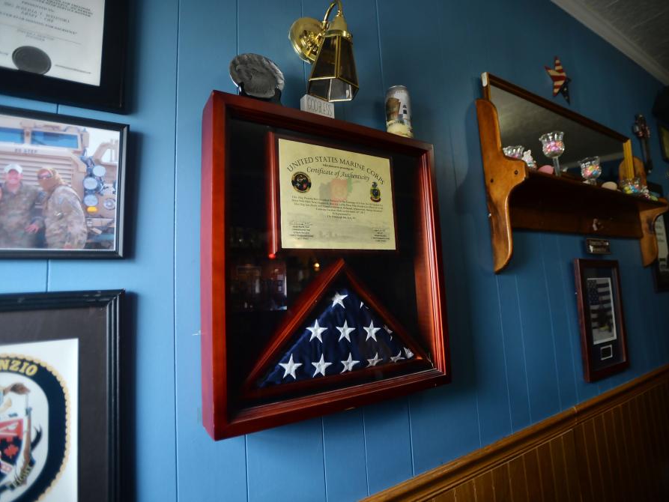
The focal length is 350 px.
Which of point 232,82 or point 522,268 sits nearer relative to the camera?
point 232,82

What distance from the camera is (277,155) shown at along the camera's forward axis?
0.78 m

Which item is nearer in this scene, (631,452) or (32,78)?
(32,78)

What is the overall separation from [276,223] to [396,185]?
1.22ft

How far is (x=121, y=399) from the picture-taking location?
0.64m

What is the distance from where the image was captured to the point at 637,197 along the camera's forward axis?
177cm

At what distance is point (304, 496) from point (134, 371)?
0.49m

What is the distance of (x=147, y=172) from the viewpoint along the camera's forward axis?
74 cm

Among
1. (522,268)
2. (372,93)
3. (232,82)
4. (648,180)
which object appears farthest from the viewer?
(648,180)

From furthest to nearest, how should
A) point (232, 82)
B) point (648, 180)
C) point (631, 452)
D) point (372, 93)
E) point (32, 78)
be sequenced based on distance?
point (648, 180), point (631, 452), point (372, 93), point (232, 82), point (32, 78)

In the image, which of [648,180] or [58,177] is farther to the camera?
[648,180]

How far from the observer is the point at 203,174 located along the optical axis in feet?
2.51

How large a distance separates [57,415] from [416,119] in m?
1.22

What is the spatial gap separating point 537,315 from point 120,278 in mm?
1461

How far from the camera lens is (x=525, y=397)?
4.37 feet

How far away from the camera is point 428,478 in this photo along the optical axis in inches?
39.8

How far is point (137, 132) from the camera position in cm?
74

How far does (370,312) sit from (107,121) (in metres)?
0.69

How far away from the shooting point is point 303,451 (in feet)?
2.74

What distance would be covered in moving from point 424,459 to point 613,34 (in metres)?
2.79

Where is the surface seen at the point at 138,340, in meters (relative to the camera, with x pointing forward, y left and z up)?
(0.68, 0.38, -0.17)

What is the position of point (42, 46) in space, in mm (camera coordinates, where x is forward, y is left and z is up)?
(655, 543, 381)

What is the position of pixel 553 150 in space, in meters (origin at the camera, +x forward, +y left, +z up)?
(1.50, -0.93, 0.43)
